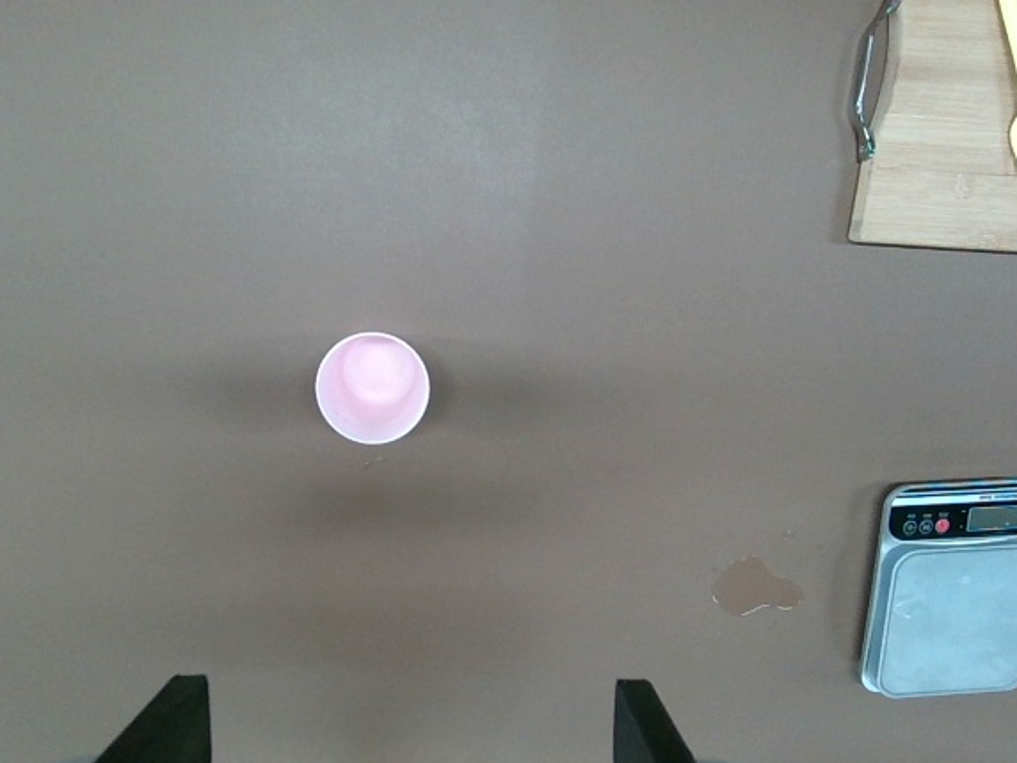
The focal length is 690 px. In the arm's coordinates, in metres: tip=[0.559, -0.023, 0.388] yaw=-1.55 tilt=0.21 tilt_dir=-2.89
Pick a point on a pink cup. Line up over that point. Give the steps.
Pink cup: pixel (372, 381)
Where the gripper would land: (419, 379)
Gap right in the image ≈ -0.037 m
Gap up in the image ≈ -0.009 m
Image right, in the arm's axes = (cos(yaw), sin(yaw)) = (cos(-1.55), sin(-1.55)) = (0.021, -1.000)
Image up, in the arm's axes = (-sin(yaw), cos(yaw)) = (1.000, 0.021)
Move = gap right × image right + gap up × image up = -0.037 × (0.021, -1.000) + (-0.009) × (1.000, 0.021) = (-0.010, 0.037) m
Target = tip + move = (0.559, -0.023) + (-0.010, 0.037) = (0.549, 0.014) m
Length of the move = √((-0.010)² + 0.037²) = 0.038 m
Lined up to begin with (within 0.02 m)? 0.038 ≥ 0.02, so no
